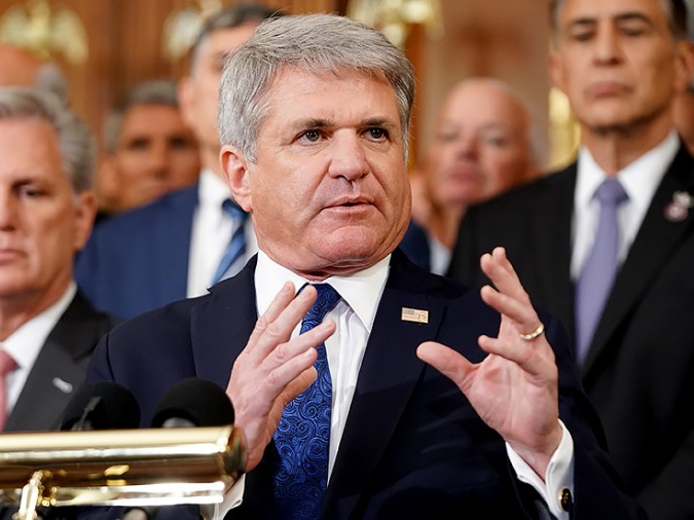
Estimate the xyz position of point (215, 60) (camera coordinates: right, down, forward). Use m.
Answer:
(-0.43, -0.66, 9.43)

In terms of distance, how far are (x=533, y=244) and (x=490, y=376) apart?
3.55m

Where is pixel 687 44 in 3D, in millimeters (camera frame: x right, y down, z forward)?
(1035, -655, 8734)

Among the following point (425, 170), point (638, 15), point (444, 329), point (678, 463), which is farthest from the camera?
point (425, 170)

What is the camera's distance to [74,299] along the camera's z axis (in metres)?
7.50

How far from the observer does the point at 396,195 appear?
17.5 feet

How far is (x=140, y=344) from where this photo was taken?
17.4 ft

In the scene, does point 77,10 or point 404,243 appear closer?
point 404,243

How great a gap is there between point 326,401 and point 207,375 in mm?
223

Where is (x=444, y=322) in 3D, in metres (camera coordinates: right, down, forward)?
(0.18, 0.12, 5.36)

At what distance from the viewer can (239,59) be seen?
536 cm

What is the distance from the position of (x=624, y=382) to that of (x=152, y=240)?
2092mm

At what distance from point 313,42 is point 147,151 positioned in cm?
648

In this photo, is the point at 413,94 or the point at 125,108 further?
the point at 125,108

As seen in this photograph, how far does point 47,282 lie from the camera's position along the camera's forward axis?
743 cm

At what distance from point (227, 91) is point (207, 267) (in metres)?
3.63

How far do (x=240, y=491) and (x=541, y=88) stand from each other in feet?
25.6

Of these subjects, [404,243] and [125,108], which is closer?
[404,243]

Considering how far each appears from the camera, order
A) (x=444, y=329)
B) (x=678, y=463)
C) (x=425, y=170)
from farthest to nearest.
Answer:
(x=425, y=170) → (x=678, y=463) → (x=444, y=329)

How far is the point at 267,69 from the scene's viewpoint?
523cm

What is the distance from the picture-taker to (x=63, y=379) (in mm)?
7007

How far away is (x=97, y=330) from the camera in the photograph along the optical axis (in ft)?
23.8

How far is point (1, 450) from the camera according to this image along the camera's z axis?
410cm
